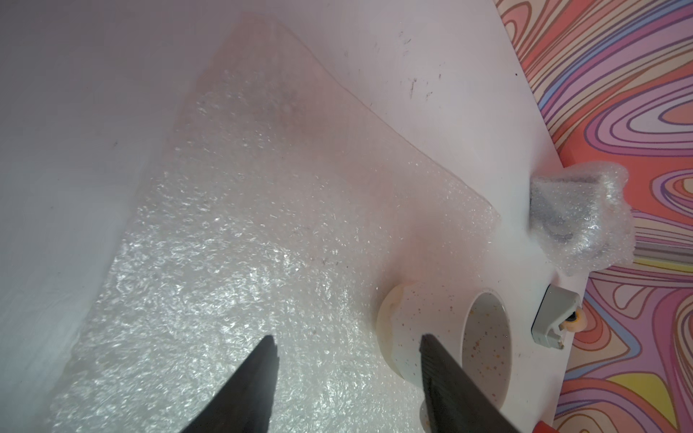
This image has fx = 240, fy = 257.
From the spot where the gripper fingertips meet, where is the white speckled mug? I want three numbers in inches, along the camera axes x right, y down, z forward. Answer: 3.4, 0.8, 3.3
